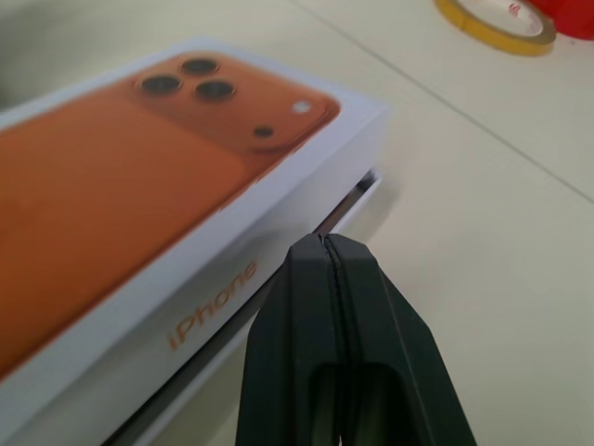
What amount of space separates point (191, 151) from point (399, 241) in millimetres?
94

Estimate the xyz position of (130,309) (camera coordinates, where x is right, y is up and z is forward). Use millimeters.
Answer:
(-35, -18, 80)

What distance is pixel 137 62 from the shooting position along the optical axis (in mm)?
142

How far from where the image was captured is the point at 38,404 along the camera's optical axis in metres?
0.068

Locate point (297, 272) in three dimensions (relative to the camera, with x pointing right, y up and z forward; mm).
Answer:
(0, -10, 76)

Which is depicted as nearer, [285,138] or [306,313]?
[306,313]

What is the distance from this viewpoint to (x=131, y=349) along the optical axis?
80 mm

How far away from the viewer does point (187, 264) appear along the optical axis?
0.287ft

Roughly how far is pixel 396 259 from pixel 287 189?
2.71 inches

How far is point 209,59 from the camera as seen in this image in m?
0.149

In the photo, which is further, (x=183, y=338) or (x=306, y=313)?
(x=183, y=338)

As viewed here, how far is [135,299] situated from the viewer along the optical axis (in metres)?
0.081

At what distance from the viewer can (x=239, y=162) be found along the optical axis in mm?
113

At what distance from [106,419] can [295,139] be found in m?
0.091

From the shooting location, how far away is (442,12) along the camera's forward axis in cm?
32.1

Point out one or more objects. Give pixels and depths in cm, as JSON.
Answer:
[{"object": "white box", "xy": [199, 342], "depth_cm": 9.9}]

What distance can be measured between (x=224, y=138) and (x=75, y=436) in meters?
0.084
